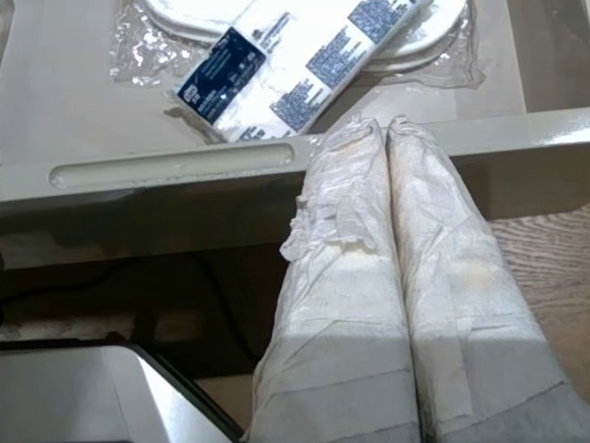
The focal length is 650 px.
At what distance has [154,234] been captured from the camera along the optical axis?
38.5 cm

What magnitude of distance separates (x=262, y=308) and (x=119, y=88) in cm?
41.0

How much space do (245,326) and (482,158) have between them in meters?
0.600

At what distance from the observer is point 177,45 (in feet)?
1.732

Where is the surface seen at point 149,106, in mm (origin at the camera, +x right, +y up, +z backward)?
(-116, 93, -530)

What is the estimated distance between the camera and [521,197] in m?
0.376

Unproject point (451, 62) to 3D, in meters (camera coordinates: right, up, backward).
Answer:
(0.126, 0.126, -0.502)

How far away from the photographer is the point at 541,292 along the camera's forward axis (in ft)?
2.702

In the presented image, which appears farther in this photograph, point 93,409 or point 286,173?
point 93,409

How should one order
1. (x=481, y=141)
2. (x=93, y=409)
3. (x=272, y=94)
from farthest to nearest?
(x=93, y=409) > (x=272, y=94) > (x=481, y=141)

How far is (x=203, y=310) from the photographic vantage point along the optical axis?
0.866 meters

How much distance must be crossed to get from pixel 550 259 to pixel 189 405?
0.485 m

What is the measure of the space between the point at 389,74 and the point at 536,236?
43.3 cm

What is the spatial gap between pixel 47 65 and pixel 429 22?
1.038ft

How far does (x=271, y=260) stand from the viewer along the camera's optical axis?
0.876 m

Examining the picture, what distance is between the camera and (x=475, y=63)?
1.648 ft

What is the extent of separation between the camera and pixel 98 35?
544mm

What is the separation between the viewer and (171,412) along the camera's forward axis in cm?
66.1

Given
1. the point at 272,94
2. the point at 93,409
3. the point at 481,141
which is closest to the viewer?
the point at 481,141

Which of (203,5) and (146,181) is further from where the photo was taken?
(203,5)

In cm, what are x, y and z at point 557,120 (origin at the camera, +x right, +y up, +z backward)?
(12.3, 4.7, -29.2)

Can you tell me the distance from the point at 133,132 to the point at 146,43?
0.075m
